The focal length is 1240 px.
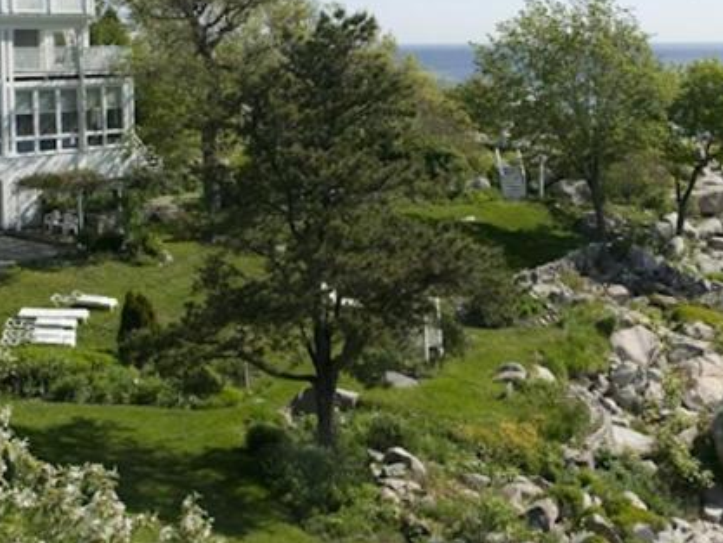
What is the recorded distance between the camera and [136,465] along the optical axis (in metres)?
26.0

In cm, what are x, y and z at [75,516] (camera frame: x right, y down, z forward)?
(-241, 206, 1108)

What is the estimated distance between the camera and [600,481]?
2792 centimetres

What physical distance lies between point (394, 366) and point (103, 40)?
1690 inches

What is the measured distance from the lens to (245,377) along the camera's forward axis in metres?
31.1

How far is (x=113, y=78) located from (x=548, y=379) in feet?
85.3

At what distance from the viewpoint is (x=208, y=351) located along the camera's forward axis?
84.8ft

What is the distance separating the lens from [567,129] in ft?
172

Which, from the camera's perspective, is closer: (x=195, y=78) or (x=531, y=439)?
(x=531, y=439)

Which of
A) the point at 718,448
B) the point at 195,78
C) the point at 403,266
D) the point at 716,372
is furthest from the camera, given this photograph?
the point at 195,78

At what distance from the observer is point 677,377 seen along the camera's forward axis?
3609 centimetres

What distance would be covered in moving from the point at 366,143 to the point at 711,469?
12.0 m

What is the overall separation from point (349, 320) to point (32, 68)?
29455 mm

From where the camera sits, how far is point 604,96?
52144 mm

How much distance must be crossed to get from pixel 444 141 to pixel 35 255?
20.9 m

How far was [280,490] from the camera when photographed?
82.8 ft

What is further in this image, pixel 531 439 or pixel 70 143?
pixel 70 143

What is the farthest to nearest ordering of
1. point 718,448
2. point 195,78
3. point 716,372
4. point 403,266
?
point 195,78 > point 716,372 > point 718,448 > point 403,266

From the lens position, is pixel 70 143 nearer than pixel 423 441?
No

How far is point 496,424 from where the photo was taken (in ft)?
98.1

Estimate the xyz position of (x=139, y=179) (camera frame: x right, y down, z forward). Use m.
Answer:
(-8.64, -3.66, 49.58)

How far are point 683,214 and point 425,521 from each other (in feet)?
120

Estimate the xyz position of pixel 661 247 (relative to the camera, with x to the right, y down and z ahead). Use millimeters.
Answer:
(12876, -1013, 52364)
